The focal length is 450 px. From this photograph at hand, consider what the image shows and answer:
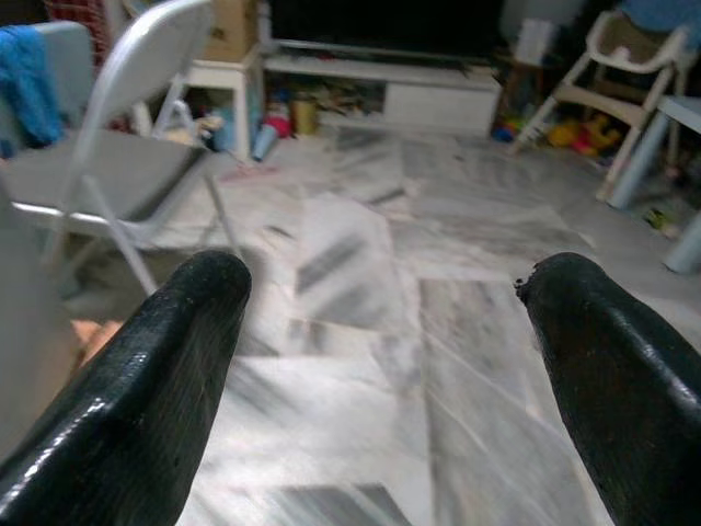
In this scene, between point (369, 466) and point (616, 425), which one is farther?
point (369, 466)

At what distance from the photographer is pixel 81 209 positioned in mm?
806

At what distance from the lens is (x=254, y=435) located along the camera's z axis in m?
0.93

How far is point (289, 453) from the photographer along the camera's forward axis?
0.91 m

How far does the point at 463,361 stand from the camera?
3.737 ft

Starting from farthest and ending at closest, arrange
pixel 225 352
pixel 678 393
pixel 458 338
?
1. pixel 458 338
2. pixel 225 352
3. pixel 678 393

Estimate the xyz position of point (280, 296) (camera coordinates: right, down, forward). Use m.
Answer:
(-0.200, 0.108, 1.269)

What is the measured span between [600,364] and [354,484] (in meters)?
0.90

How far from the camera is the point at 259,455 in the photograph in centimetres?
89.6

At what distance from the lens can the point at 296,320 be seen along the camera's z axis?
1.20 m

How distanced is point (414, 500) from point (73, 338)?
696mm

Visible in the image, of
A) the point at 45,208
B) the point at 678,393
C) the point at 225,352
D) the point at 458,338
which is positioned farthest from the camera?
the point at 458,338

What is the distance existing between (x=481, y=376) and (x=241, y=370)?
58.6 cm

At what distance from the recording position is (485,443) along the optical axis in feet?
3.15

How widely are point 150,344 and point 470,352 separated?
1.18m

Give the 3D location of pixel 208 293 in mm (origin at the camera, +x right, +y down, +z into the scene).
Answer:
(-25, 6, 78)

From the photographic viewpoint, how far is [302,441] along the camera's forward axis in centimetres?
92.7

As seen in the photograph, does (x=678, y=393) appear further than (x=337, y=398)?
No

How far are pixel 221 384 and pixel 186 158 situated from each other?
40.59 inches

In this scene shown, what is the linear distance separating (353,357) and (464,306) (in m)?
0.40

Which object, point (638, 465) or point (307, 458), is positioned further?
point (307, 458)

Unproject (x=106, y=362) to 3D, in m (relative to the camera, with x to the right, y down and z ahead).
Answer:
(-0.034, 0.014, 0.061)

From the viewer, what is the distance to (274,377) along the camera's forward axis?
1.04 m
